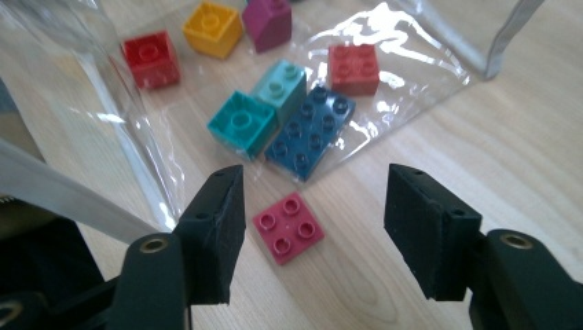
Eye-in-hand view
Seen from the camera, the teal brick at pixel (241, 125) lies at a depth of 19.5 centimeters.
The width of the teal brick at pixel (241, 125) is 3.6 centimeters.
